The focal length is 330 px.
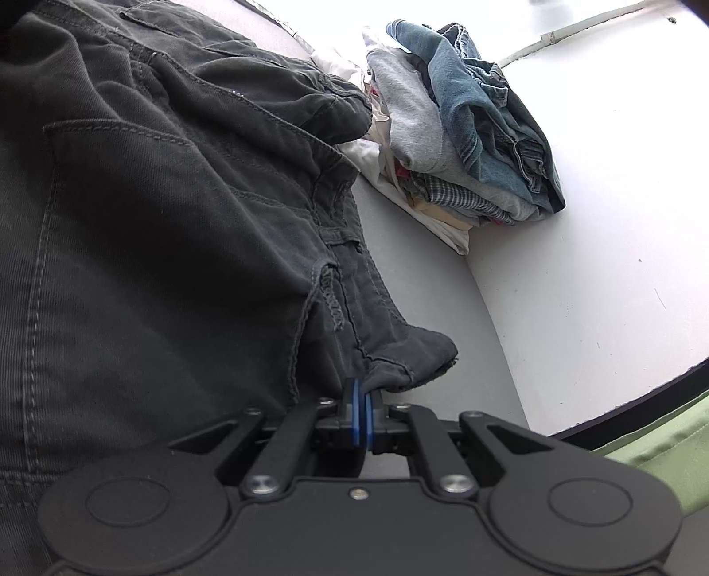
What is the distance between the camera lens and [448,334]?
0.336m

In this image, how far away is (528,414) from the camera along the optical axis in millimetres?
474

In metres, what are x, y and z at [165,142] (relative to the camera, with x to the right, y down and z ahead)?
(-0.066, -0.056, 0.087)

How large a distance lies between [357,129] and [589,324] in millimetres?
452

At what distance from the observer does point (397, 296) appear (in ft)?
0.895

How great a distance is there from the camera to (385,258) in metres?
0.290

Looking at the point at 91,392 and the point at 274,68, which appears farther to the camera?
the point at 274,68

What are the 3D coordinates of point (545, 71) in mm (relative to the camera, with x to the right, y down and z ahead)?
(398, -514, 495)

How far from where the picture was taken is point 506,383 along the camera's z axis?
45.6cm

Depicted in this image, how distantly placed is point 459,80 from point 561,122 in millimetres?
377

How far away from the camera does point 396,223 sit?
0.356 meters

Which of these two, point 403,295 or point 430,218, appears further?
point 430,218

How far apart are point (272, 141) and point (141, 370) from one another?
0.123 m

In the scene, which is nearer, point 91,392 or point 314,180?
point 91,392

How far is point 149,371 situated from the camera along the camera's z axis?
8.0cm

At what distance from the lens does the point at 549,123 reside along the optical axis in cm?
49.2

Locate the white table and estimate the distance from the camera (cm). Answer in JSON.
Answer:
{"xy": [597, 266], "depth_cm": 43.0}

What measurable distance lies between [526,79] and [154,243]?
771 millimetres
